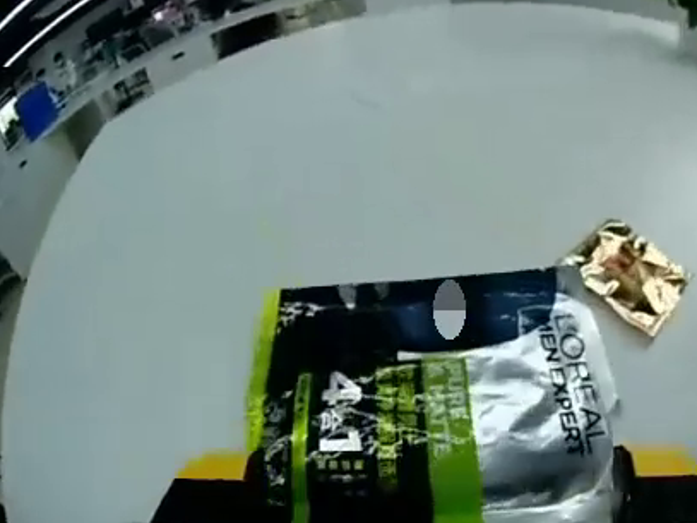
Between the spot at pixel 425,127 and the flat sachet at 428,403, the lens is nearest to the flat sachet at 428,403.
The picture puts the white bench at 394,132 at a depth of 278 mm.
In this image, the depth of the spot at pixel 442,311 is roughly 156 mm.
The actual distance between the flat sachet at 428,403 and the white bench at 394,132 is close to 218 mm.
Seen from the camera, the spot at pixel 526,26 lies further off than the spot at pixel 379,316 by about 391 mm.
